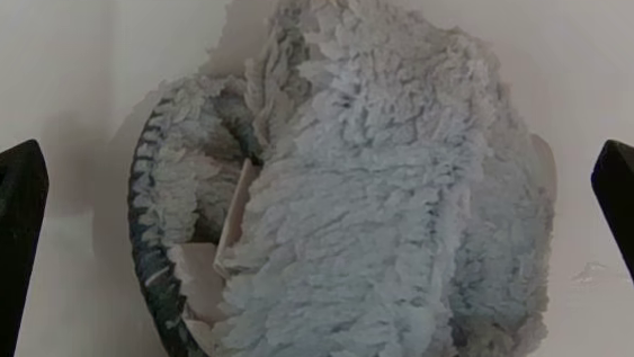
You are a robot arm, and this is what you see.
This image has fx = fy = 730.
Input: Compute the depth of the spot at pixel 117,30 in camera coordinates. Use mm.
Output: around 137mm
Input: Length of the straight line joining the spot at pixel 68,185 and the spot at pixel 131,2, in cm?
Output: around 3.8cm
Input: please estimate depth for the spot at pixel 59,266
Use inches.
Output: around 5.8in
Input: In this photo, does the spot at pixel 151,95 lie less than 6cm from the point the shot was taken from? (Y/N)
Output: N
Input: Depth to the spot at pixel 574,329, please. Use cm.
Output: around 16.2cm
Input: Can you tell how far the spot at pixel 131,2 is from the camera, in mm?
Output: around 136mm
